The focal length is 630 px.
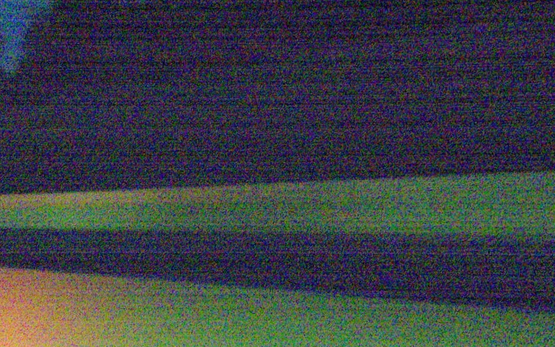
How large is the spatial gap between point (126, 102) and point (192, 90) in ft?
24.2

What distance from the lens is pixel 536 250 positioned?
3551 mm

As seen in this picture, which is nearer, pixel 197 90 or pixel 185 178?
pixel 185 178

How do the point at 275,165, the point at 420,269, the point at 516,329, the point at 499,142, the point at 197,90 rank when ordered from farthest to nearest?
the point at 197,90
the point at 275,165
the point at 499,142
the point at 420,269
the point at 516,329

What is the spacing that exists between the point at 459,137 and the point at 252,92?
52.5 feet

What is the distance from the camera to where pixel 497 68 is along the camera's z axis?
32065mm

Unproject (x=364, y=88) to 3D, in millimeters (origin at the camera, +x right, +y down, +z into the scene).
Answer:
(4400, -4287, 34921)

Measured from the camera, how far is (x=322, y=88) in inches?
1460

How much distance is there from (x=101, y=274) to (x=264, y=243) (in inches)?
61.8

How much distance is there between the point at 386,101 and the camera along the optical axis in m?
33.0

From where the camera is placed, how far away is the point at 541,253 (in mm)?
3517

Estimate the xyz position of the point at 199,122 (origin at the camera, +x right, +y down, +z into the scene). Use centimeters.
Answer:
(-491, -308, 3905)

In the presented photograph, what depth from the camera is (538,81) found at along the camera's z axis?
2945 cm

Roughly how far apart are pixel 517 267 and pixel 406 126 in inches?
1072

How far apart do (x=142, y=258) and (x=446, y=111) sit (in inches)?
1058

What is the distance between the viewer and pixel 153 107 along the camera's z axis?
1763 inches

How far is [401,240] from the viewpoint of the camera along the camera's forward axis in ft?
12.9

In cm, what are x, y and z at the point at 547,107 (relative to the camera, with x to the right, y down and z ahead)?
(1040, -247, 2737)

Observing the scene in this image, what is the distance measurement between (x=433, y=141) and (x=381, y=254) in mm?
25262

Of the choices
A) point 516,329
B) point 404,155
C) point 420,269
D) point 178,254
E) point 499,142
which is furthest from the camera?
point 404,155

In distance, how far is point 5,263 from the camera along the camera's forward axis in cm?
552

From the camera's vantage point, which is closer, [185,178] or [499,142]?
[499,142]
